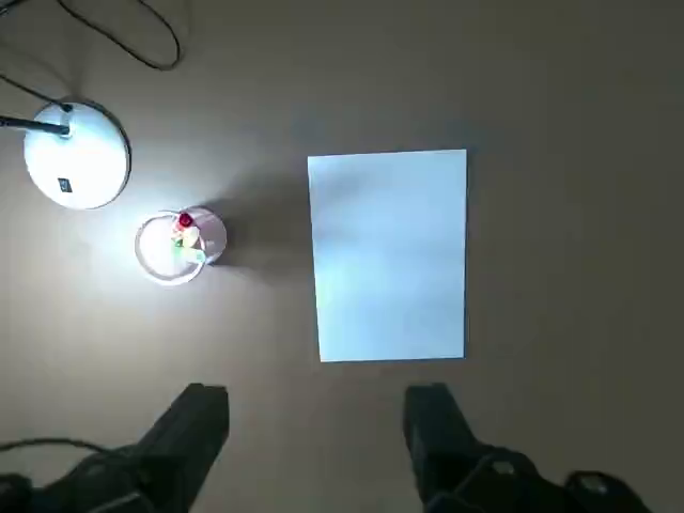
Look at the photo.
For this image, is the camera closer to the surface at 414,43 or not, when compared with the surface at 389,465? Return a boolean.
true

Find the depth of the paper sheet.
57.8cm

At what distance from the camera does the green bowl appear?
I can't answer that: there isn't a green bowl in the photo.

